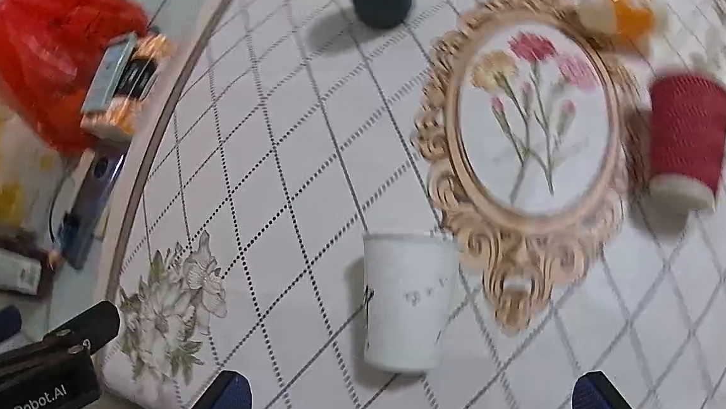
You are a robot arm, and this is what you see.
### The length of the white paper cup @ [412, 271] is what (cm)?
approximately 9.3 centimeters

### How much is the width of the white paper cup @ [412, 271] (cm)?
approximately 5.8 centimeters

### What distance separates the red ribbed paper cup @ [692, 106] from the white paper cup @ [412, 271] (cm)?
approximately 27.3 centimeters

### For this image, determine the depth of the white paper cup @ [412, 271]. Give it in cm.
approximately 25.2 centimeters

